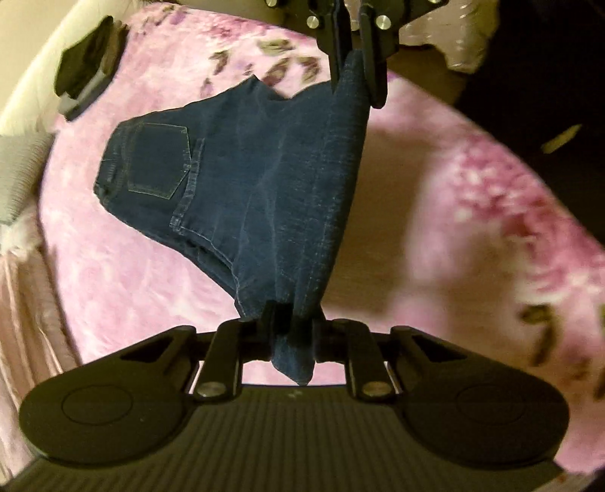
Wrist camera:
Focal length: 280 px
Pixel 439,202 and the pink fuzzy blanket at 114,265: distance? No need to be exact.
21in
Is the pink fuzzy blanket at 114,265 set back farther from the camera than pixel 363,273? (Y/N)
Y
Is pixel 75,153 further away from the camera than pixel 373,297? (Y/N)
Y
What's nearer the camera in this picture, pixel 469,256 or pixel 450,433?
pixel 450,433
